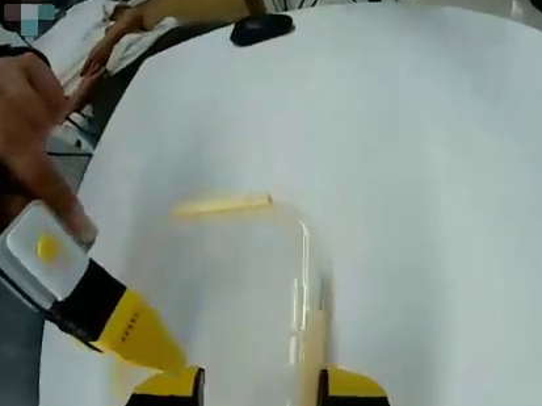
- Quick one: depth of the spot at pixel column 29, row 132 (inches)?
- Estimated at 3.0 in.
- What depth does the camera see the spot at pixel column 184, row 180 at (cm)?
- 27.8 cm from the camera.
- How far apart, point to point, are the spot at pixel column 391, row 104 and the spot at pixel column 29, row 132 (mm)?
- approx 289 mm
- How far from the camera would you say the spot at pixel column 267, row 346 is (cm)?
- I'd say 17.9 cm.
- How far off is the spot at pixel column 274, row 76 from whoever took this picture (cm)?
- Somewhere near 32.0 cm.
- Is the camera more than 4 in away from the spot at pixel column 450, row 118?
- Yes
